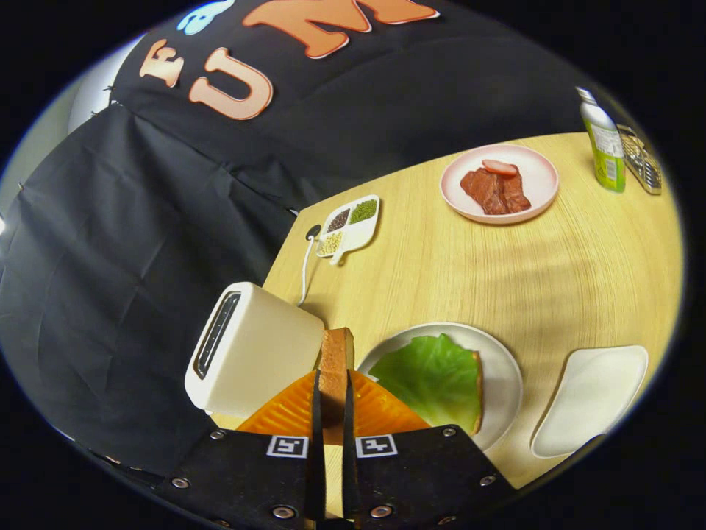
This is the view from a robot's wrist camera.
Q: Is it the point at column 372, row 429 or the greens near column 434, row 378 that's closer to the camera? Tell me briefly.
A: That's the point at column 372, row 429.
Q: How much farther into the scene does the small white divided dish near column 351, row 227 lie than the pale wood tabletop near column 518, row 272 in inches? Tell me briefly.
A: Estimated 10.3 inches.
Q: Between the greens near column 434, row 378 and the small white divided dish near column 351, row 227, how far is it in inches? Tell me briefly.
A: Approximately 14.9 inches.
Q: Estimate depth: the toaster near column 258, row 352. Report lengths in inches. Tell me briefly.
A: Estimated at 10.8 inches.
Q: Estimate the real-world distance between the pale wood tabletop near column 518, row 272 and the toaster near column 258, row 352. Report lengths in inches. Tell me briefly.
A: Estimated: 13.7 inches.
